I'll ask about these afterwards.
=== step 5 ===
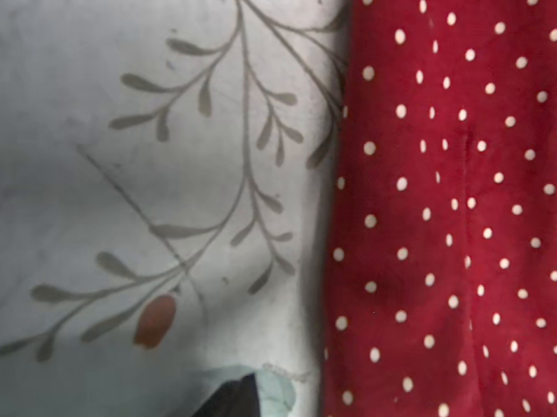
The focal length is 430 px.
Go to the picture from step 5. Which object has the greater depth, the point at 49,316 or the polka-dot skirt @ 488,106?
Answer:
the polka-dot skirt @ 488,106
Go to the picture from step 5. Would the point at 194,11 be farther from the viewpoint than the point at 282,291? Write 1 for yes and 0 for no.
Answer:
0
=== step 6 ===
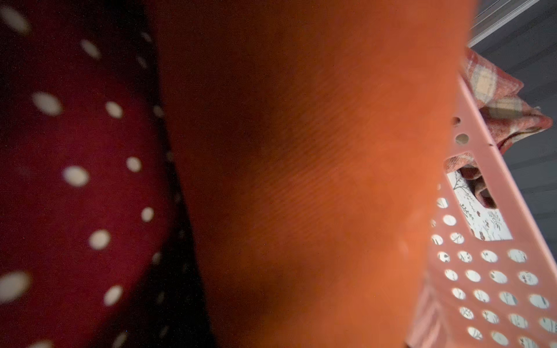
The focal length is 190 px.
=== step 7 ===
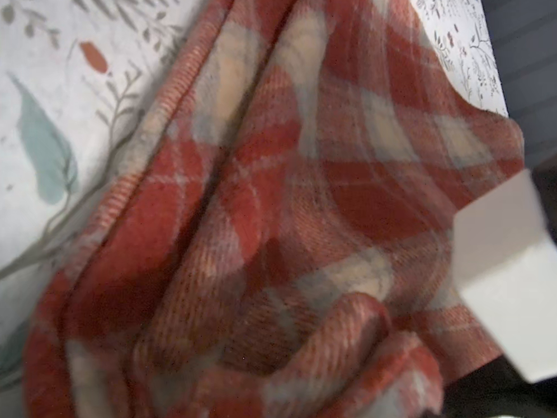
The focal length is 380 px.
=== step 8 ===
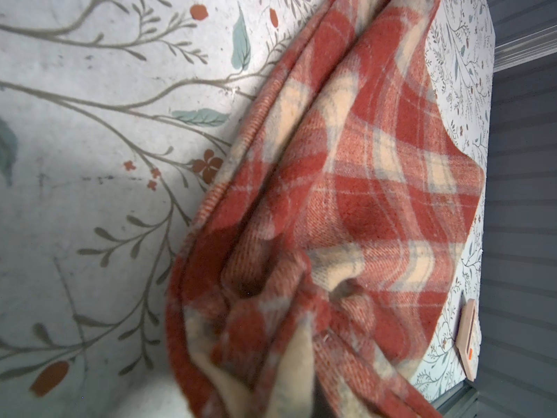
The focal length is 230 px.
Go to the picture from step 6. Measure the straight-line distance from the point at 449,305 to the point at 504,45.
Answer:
20.0 inches
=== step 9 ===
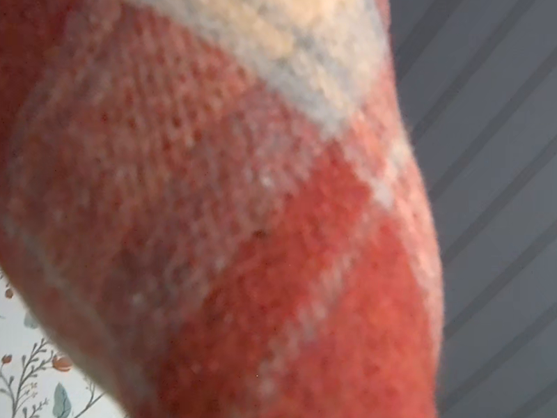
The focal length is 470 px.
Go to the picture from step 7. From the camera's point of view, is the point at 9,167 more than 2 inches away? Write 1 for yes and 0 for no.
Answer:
1
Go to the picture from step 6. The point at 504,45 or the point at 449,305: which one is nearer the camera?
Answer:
the point at 449,305
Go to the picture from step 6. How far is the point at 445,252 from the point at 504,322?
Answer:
2.2 inches
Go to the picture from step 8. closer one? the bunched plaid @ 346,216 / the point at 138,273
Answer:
the point at 138,273
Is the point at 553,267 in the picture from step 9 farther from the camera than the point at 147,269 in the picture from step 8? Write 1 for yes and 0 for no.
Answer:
1
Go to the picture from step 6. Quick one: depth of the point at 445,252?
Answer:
7.0 inches
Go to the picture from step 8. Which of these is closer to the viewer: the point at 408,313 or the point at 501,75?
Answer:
the point at 408,313
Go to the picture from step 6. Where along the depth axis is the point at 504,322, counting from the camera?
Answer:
6.0 inches
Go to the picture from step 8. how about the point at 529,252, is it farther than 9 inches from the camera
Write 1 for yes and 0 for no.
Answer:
1
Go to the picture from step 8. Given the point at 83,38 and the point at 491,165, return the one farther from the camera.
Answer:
the point at 491,165
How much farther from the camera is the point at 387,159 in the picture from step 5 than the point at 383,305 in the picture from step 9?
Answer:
2.0 inches
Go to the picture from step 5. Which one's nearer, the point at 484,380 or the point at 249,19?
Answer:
the point at 249,19
